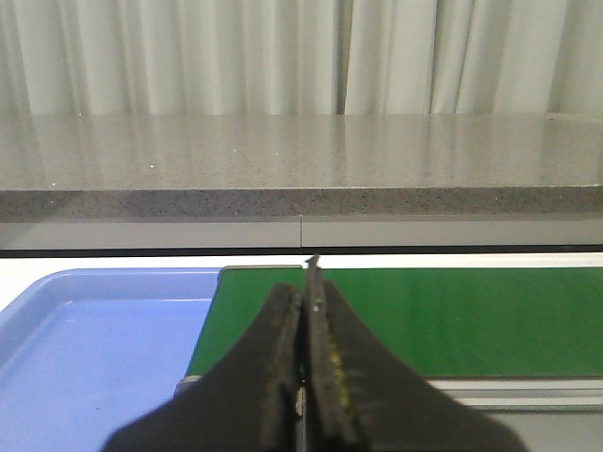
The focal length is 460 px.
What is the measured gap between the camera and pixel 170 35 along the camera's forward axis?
1.067 metres

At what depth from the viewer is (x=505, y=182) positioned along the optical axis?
24.30 inches

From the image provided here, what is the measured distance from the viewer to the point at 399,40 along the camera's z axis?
1.070m

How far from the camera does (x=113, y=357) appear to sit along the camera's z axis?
0.419 meters

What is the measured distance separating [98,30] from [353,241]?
2.659 feet

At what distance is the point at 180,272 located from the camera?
0.503 meters

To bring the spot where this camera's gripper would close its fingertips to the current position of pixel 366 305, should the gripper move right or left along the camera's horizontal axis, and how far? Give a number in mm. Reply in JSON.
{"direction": "right", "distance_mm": 53}

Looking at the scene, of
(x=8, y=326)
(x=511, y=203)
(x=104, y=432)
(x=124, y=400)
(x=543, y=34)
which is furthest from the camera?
(x=543, y=34)

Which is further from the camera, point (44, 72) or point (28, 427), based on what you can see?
point (44, 72)

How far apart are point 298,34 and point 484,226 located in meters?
0.671

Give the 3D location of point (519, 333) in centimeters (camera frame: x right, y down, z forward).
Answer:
(16.0, 9.3, 34.4)

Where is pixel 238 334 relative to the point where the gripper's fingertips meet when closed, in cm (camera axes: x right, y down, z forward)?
(-4.7, 6.2, 23.1)

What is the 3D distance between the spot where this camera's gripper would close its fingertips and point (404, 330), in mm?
251

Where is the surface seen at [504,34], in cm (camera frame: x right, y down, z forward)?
(45.9, -39.2, 106.3)

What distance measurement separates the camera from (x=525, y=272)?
42.7cm

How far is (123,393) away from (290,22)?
896mm

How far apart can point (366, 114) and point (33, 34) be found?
2.570 ft

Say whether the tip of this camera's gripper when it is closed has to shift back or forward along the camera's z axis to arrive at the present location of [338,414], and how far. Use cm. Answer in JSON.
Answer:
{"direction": "back", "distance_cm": 5.8}

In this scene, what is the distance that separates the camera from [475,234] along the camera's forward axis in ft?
2.039

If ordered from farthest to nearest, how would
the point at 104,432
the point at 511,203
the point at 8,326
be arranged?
the point at 511,203 > the point at 8,326 > the point at 104,432

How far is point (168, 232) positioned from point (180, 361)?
229 mm

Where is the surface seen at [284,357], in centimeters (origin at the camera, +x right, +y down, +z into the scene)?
(-0.3, 2.5, 7.7)

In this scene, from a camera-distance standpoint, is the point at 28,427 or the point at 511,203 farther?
the point at 511,203

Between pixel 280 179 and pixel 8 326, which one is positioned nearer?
pixel 8 326

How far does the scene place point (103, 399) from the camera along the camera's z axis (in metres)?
0.372

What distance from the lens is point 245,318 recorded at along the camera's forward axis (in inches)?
14.37
